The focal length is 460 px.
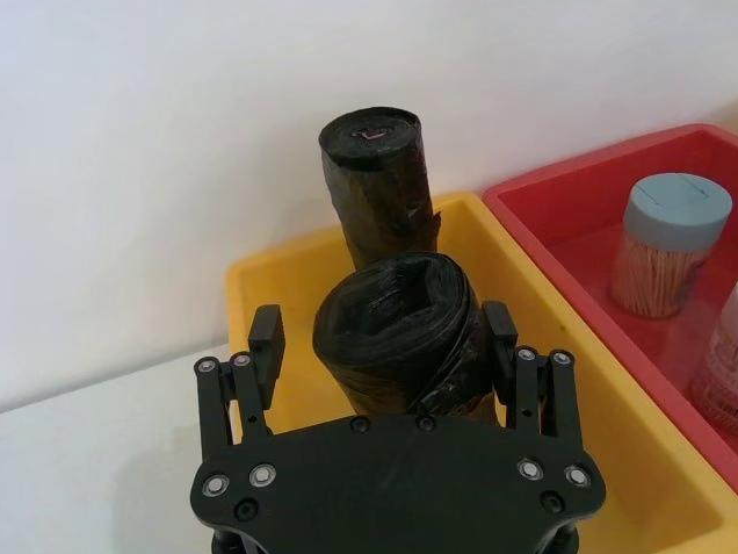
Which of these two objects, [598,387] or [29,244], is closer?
[598,387]

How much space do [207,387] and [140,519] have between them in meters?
0.182

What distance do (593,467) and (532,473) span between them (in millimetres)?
14

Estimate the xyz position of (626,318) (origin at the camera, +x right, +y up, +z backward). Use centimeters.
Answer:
(16.9, -2.7, -29.8)

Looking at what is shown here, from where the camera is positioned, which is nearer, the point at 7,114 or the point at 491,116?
the point at 7,114

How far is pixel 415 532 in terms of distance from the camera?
0.089 meters

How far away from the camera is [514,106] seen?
1.019 ft

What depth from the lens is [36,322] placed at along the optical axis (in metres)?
0.302

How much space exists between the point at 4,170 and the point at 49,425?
0.179 metres

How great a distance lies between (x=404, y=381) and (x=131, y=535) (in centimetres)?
21.8

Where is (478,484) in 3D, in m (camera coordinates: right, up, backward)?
(0.023, -0.044, -0.098)

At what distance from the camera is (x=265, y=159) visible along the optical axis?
0.927 feet

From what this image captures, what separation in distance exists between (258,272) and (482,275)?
0.493 feet

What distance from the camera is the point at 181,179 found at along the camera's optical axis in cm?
27.5

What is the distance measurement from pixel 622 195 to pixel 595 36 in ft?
0.372

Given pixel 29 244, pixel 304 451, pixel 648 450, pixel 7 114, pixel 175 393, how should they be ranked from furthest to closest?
pixel 175 393, pixel 29 244, pixel 7 114, pixel 648 450, pixel 304 451

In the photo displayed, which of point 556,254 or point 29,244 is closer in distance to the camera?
point 29,244

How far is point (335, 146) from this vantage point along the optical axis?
200 mm

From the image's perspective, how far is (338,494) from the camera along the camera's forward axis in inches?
3.83

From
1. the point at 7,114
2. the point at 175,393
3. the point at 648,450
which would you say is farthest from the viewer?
the point at 175,393

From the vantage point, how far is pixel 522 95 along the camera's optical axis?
30.8cm

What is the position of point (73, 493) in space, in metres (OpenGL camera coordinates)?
(-0.181, -0.132, -0.280)

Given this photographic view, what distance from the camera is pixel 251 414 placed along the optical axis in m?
0.131
